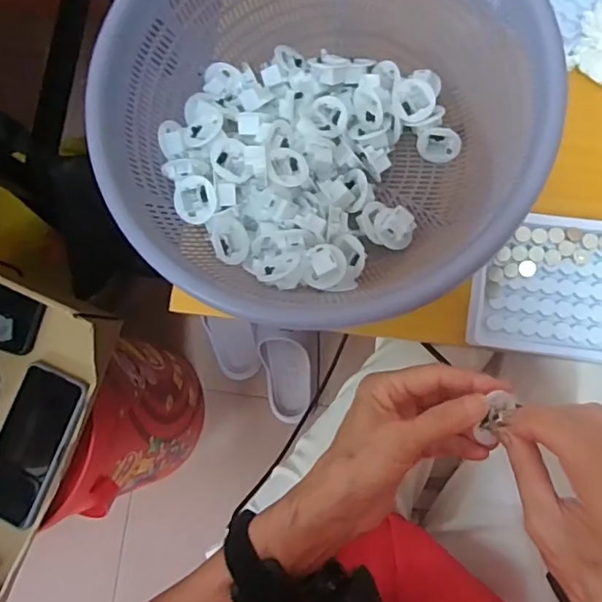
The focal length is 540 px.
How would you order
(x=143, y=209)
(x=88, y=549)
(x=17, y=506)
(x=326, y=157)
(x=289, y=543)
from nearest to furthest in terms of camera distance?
(x=289, y=543), (x=143, y=209), (x=326, y=157), (x=17, y=506), (x=88, y=549)

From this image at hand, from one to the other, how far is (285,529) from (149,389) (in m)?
0.474

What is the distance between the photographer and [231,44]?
0.433 meters

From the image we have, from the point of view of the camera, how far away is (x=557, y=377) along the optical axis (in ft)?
1.337

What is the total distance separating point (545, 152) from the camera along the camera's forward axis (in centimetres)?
30.4

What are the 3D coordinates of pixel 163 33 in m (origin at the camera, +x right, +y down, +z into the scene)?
(-0.095, -0.187, 0.389)

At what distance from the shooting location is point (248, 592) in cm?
30.3

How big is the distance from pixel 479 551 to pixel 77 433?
0.404 meters

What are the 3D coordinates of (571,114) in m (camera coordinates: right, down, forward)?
(0.219, -0.150, 0.422)

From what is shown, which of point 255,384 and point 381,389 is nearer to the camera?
point 381,389

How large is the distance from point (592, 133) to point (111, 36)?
0.360 metres

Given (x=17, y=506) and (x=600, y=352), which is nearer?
(x=600, y=352)

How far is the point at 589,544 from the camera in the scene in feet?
0.820

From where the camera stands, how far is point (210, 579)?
0.316 metres

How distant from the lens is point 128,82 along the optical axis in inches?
14.75

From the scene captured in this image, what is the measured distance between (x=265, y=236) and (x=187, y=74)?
0.470ft

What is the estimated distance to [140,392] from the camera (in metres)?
0.702

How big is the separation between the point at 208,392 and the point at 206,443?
9.2 centimetres

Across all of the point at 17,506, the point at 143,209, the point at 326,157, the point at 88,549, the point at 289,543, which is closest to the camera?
the point at 289,543

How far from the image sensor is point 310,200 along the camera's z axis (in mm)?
406

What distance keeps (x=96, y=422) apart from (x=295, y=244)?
1.122 feet

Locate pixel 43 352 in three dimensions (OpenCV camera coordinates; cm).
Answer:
(-27.7, 5.6, 60.8)

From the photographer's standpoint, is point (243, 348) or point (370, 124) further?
point (243, 348)
